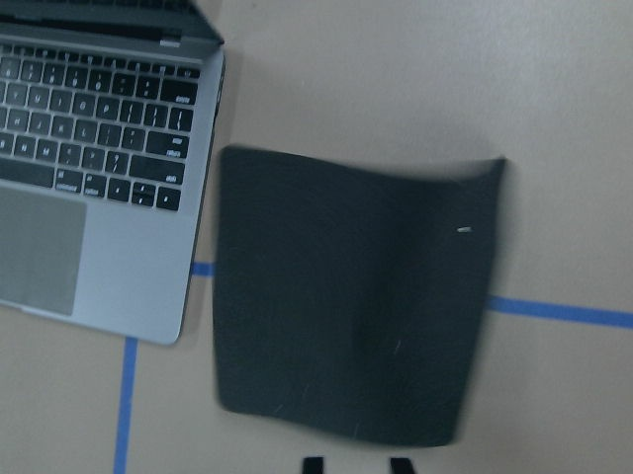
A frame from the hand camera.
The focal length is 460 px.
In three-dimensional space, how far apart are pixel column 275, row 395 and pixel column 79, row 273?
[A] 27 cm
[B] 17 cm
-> B
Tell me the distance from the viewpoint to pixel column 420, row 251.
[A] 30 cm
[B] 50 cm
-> A
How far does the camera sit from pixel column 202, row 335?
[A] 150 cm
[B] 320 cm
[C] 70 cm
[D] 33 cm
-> D
